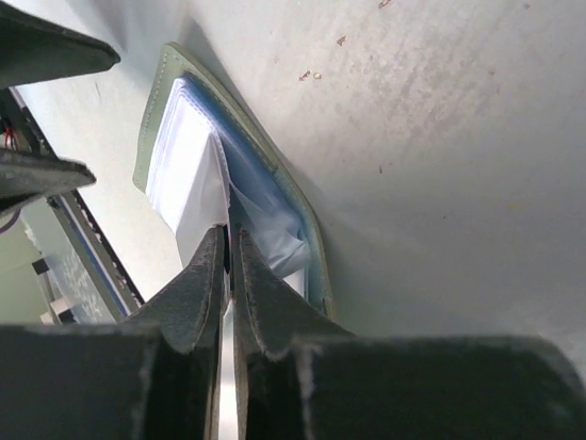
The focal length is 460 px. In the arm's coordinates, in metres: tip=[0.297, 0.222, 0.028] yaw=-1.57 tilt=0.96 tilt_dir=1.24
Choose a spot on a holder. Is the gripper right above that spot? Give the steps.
Holder: at (295, 200)
Spot straight below the gripper: (273, 214)
Gap right in the picture ~ 0.013 m
Gap up in the picture ~ 0.016 m
Picture right, in the arm's axes = (cos(yaw), sin(yaw)) = (cos(-1.57), sin(-1.57)) = (0.001, -1.000)
Picture up, in the arm's axes = (-sin(yaw), cos(yaw)) = (1.000, 0.001)
Move = gap right * picture right + gap up * picture up = 0.013 * (0.001, -1.000) + 0.016 * (1.000, 0.001) = (0.016, -0.013) m
Target = tip + move = (0.297, 0.222) + (0.016, -0.013) = (0.313, 0.209) m
Distance to move = sqrt(0.016**2 + (-0.013)**2) = 0.021 m
Lined up (within 0.02 m)? 0.021 >= 0.02, so no
